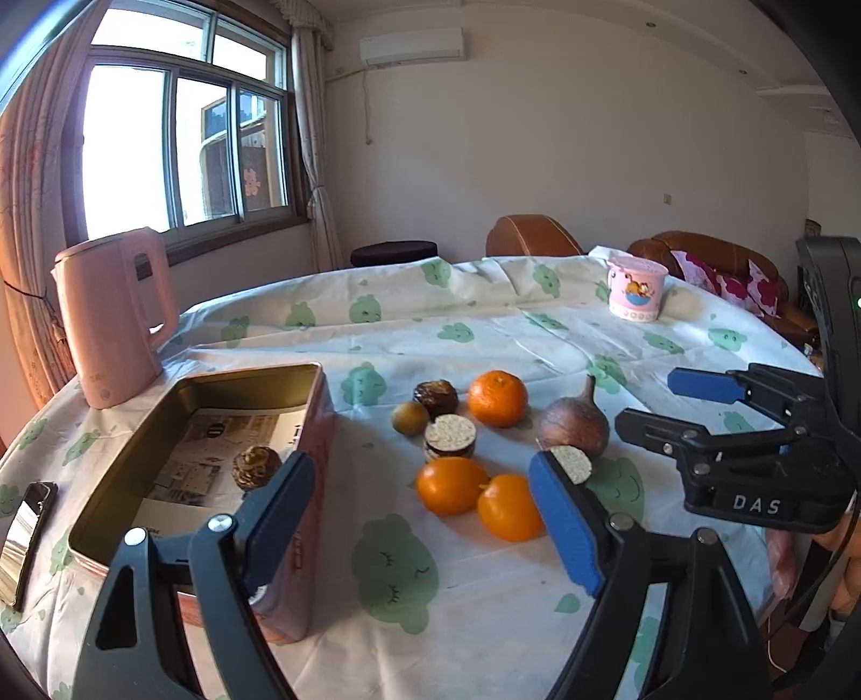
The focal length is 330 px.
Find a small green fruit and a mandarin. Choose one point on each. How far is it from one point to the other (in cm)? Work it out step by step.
Small green fruit: at (410, 417), depth ≈ 23.3 cm
Mandarin: at (497, 398), depth ≈ 23.0 cm
Difference across the image ≈ 6.4 cm
Depth difference = 23.3 - 23.0 = 0.3 cm
Distance = sqrt(difference across the image^2 + depth difference^2) = sqrt(6.4^2 + 0.3^2) = 6.4 cm
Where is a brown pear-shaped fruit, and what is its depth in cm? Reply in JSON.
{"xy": [573, 425], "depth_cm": 18.3}
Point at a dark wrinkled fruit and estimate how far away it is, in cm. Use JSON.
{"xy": [256, 467], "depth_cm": 18.5}
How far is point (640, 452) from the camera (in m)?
0.198
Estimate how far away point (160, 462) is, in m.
0.201
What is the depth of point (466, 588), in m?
0.135
